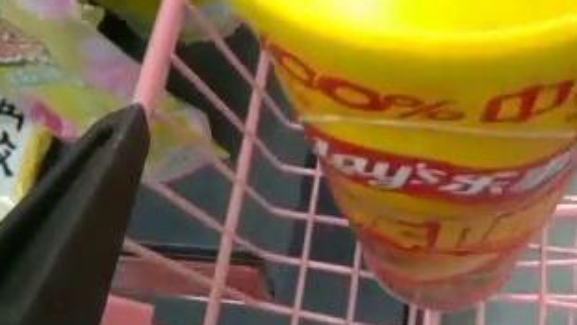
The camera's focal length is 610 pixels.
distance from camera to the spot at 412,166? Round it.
approx. 10 centimeters
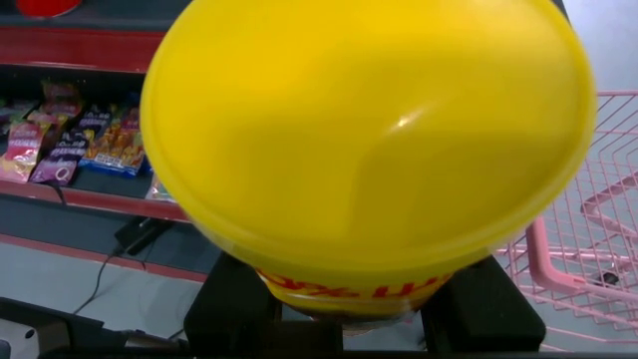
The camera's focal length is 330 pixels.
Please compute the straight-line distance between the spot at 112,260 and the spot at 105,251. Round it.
approx. 4 centimeters
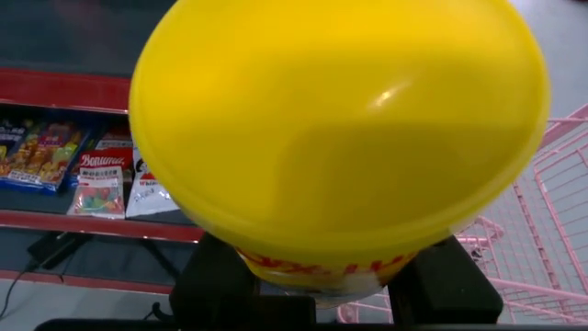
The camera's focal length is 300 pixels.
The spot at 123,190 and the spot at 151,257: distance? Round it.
approx. 42 centimeters
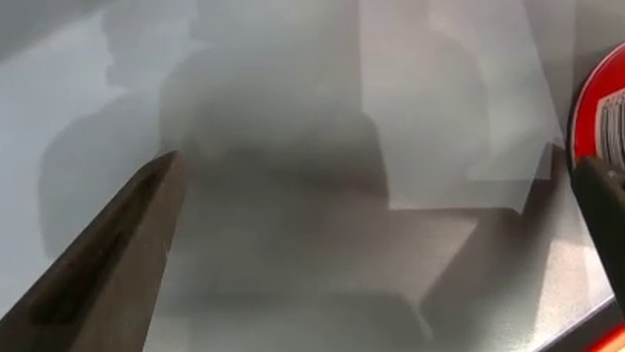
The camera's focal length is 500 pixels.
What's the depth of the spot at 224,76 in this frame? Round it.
approx. 14 centimeters
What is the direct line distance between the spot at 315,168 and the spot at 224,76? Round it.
approx. 4 centimeters
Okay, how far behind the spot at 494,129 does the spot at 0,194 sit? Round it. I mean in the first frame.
approx. 40 centimeters
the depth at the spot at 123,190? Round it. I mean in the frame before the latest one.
approx. 70 centimeters
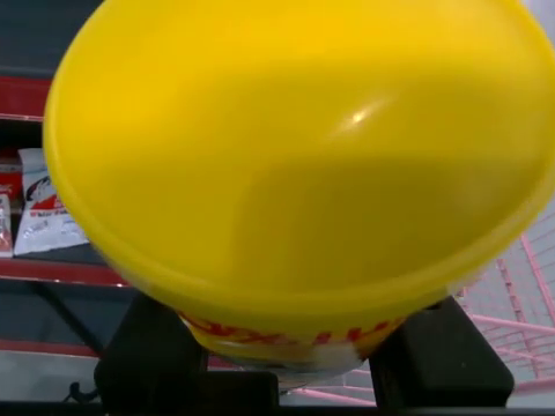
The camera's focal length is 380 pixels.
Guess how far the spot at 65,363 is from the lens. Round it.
approx. 101 centimeters
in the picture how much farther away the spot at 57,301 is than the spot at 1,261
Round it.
approx. 35 centimeters
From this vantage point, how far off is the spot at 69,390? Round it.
approx. 98 centimeters
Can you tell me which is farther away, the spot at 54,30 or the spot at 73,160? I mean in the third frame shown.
the spot at 73,160
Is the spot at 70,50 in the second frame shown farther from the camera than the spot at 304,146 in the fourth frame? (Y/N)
Y
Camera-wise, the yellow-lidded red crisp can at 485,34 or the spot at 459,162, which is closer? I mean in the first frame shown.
the yellow-lidded red crisp can at 485,34
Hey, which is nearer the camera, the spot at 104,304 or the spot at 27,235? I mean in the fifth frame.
the spot at 27,235
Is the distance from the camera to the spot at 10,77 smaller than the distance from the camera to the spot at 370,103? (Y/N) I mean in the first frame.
N
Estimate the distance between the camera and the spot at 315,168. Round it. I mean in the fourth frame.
approx. 14 centimeters
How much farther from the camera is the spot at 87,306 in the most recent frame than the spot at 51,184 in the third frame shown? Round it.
33 centimeters
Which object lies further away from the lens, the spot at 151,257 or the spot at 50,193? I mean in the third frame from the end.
the spot at 151,257
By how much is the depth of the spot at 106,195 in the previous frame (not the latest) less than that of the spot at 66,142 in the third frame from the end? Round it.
62 centimeters
